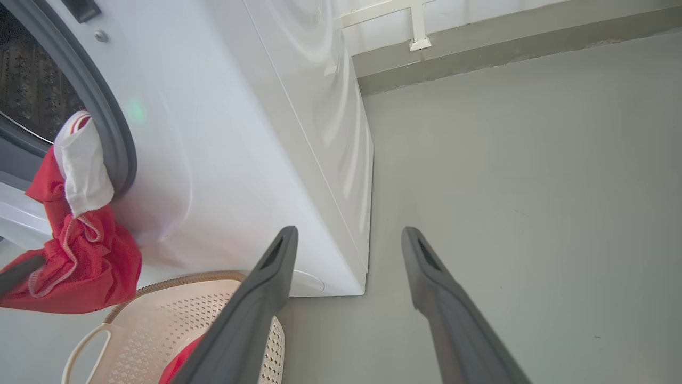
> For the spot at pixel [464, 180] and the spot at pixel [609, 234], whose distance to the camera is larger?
The spot at pixel [464, 180]
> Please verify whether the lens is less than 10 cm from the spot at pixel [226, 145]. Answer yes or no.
No
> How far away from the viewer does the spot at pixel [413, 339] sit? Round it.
37 cm
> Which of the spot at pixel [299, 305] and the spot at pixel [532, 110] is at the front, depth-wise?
The spot at pixel [299, 305]
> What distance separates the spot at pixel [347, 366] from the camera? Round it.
37 cm
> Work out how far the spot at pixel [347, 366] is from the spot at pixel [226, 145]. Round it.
34 cm
